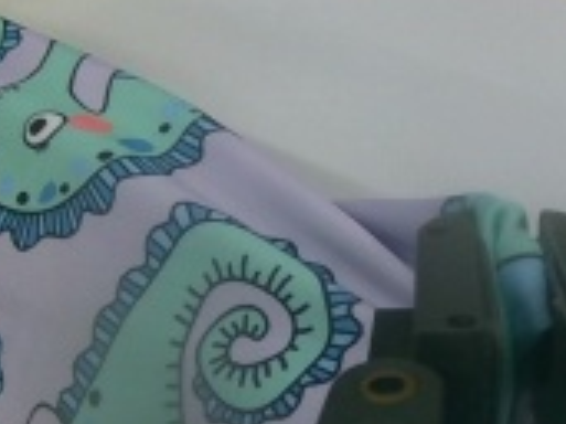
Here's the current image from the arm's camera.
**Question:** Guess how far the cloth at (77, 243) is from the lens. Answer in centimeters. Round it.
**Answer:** 15cm.

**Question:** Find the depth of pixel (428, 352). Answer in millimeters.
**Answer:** 76mm.

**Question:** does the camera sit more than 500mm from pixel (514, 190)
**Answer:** No.

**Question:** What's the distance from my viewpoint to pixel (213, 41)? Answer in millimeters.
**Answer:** 347mm.

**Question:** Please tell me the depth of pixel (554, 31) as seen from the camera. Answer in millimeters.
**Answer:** 314mm.

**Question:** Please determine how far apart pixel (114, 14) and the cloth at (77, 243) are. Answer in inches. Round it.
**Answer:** 10in.

